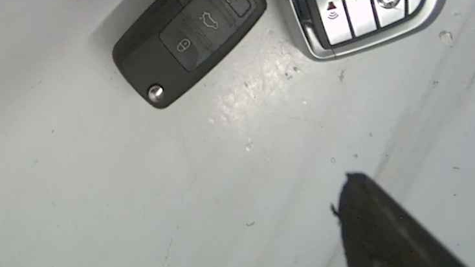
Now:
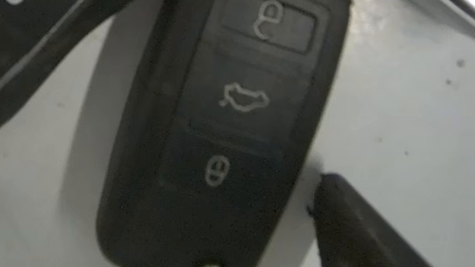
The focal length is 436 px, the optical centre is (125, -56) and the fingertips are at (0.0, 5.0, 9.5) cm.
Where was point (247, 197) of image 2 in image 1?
[189, 65]
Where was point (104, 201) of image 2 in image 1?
[122, 39]
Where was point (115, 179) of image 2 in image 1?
[134, 31]
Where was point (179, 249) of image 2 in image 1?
[148, 73]
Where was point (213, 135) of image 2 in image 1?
[189, 30]
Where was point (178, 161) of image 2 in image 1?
[170, 33]
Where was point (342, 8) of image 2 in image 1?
[262, 8]
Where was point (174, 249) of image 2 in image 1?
[146, 72]
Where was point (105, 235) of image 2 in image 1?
[117, 53]
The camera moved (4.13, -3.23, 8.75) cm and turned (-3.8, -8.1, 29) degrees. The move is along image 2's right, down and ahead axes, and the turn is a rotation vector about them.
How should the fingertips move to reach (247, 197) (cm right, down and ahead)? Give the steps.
Same point in image 1: (189, 65)
Lens distortion: small
With the camera's turn undone = (189, 65) rotated by (3.8, 8.1, -29) degrees = (295, -23)
Parallax in y = -23 - 197 = -220 px
Pixels from centre = -23 - (-56) = 33 px
Depth = (focal length · move down - pixels from centre · move ahead) / parallax = (436 · (-3.23) - 33 · 8.75) / (-220) = (-1408.28 - 288.75) / (-220) = -1697.03 / (-220) = 7.7 cm
Right of the camera ≈ 2.2 cm
Down from the camera ≈ 4.2 cm
Offset = (right, down, depth) - fingertips = (2.2, 4.2, 7.7) - (0.0, 5.0, 9.5) = (2.2, -0.8, -1.8) cm
Is that point where the fingertips would close? maybe
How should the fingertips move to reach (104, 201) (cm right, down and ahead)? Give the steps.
Same point in image 1: (122, 39)
Lens distortion: small
With the camera's turn undone = (122, 39) rotated by (3.8, 8.1, -29) degrees = (221, -14)
Parallax in y = -14 - 201 = -215 px
Pixels from centre = -14 - (-56) = 42 px
Depth = (focal length · move down - pixels from centre · move ahead) / parallax = (436 · (-3.23) - 42 · 8.75) / (-215) = (-1408.28 - 367.5) / (-215) = -1775.78 / (-215) = 8.3 cm
Right of the camera ≈ -0.4 cm
Down from the camera ≈ 4.6 cm
Offset = (right, down, depth) - fingertips = (-0.4, 4.6, 8.3) - (0.0, 5.0, 9.5) = (-0.4, -0.4, -1.2) cm
Is that point where the fingertips would close? yes
